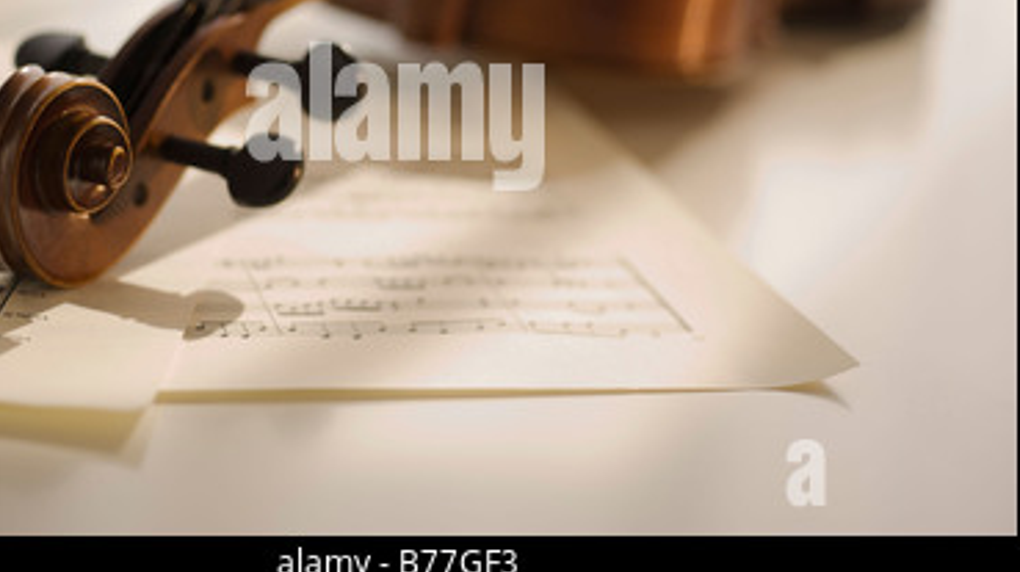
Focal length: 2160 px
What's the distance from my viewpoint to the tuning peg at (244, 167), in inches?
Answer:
Roughly 21.4 in from the viewpoint.
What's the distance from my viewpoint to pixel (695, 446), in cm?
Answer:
About 51.1 cm from the camera.
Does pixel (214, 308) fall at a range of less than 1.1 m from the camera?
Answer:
yes
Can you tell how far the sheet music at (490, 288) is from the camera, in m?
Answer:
0.578 m or so.
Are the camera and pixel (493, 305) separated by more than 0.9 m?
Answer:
no
